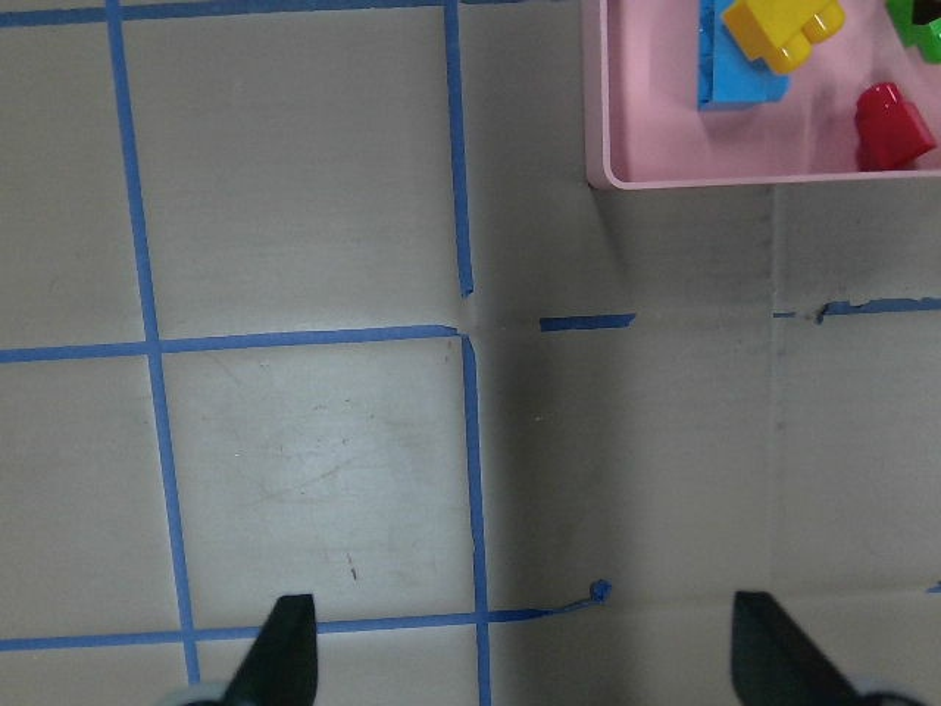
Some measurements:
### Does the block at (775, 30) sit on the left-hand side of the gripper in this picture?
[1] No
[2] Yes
[1] No

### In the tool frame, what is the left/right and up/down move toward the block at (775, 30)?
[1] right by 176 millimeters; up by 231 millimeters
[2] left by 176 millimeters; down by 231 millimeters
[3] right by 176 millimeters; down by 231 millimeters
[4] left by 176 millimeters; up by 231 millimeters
[1] right by 176 millimeters; up by 231 millimeters

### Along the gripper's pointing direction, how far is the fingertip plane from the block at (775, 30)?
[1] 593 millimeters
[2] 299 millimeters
[2] 299 millimeters

